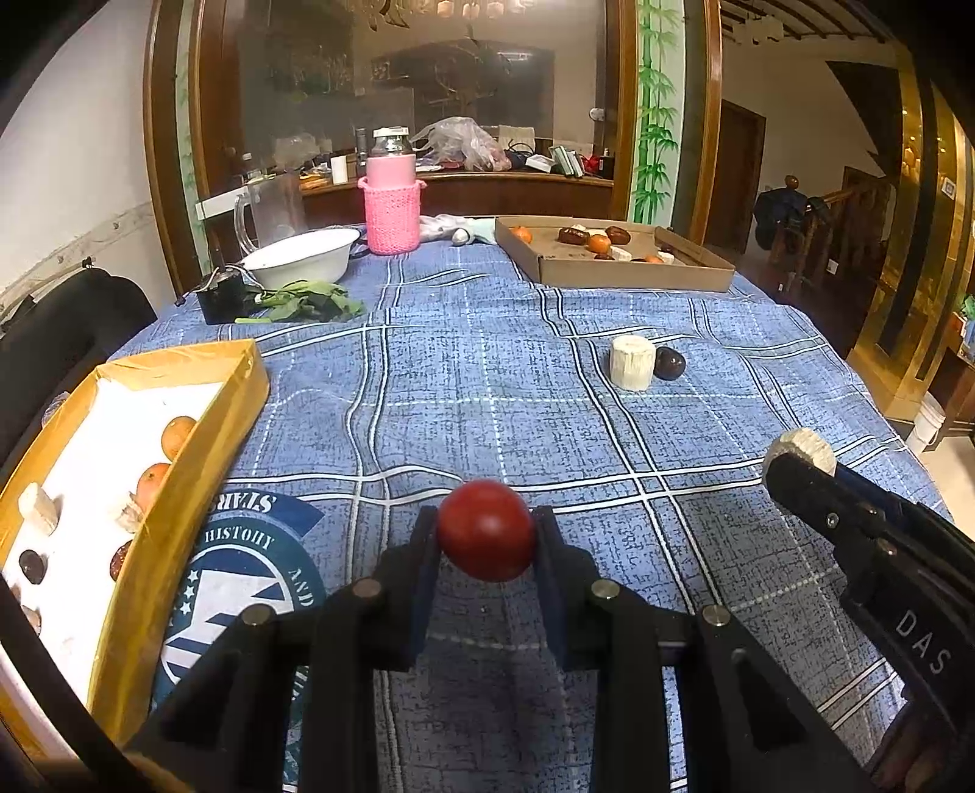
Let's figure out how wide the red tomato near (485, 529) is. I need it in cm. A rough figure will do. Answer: Close to 3 cm.
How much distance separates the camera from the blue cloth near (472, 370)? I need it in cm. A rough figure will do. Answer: Estimated at 26 cm.
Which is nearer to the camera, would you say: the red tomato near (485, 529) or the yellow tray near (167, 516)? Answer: The red tomato is the nearer one.
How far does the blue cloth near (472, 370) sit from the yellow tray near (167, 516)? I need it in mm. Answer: Somewhere around 208 mm.
